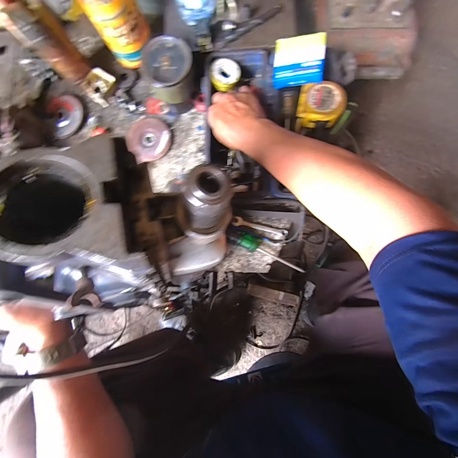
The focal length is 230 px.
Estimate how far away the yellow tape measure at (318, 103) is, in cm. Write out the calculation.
Edge pixels: (297, 106), (347, 106)
Physical size across the view ≈ 8.5 cm
Apparent size = 347 − 297 = 50 px
Distance = focal length × physical size ÷ apparent size = 230 × 8.5 ÷ 50 = 39.1 cm
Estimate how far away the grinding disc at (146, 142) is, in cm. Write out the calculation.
Edge pixels: (148, 115), (148, 162)
Physical size across the view ≈ 10.1 cm
Apparent size = 162 − 115 = 47 px
Distance = focal length × physical size ÷ apparent size = 230 × 10.1 ÷ 47 = 49.4 cm
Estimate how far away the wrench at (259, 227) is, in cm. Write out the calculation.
Edge pixels: (232, 220), (287, 232)
Physical size across the view ≈ 11.8 cm
Apparent size = √((287 − 232)² + (232 − 220)²) = 56 px
Distance = focal length × physical size ÷ apparent size = 230 × 11.8 ÷ 56 = 48.5 cm
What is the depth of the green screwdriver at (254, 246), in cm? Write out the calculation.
Edge pixels: (228, 238), (305, 271)
Physical size across the view ≈ 16.7 cm
Apparent size = √((305 − 228)² + (271 − 238)²) = 84 px
Distance = focal length × physical size ÷ apparent size = 230 × 16.7 ÷ 84 = 45.7 cm
